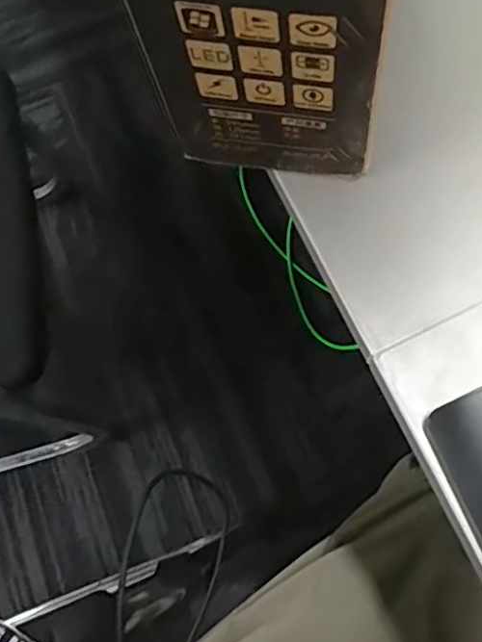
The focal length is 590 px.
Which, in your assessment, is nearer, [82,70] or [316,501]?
[316,501]

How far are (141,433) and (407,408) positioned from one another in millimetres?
829

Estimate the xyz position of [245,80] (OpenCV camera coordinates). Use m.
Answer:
(0.002, -0.124, 0.292)

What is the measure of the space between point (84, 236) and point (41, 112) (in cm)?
32.7

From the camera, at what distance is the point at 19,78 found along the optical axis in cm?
139.6

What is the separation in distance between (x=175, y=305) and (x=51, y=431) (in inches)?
12.10

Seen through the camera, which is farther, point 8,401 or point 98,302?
point 98,302

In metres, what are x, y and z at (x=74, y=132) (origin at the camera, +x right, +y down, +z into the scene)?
(-0.377, -0.433, 1.346)

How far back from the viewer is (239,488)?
107.2 cm

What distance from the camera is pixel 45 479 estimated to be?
1101mm

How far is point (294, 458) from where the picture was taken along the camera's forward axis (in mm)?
1070

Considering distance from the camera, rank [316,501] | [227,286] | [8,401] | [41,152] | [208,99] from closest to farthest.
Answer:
1. [208,99]
2. [8,401]
3. [316,501]
4. [227,286]
5. [41,152]

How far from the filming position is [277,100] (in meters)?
0.30

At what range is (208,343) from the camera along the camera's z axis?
1138 mm

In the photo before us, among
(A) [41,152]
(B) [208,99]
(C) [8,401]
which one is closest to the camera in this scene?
(B) [208,99]

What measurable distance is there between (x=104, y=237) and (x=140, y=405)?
1.281 feet

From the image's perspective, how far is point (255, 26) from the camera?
0.25 meters

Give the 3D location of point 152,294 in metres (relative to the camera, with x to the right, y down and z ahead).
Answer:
(-0.174, -0.059, 1.213)

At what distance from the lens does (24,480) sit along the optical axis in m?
1.10

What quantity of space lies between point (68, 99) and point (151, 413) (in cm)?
76.7

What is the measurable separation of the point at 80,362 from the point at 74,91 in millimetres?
659

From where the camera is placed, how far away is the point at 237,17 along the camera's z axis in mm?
249
